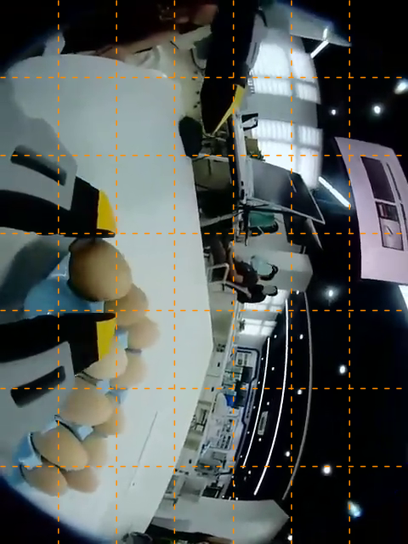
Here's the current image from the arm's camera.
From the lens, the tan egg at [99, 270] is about 10 centimetres away.
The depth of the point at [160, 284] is 30 centimetres.
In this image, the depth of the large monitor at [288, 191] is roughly 47 centimetres.
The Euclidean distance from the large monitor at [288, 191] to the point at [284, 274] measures 393 centimetres.
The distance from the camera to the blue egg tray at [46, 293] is 9 centimetres.
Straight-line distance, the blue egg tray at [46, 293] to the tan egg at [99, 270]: 4 centimetres.
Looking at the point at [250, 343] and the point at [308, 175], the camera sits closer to the point at [308, 175].
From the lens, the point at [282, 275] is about 401 centimetres away.
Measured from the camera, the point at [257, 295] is 343 centimetres away.
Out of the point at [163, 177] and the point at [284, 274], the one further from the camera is the point at [284, 274].
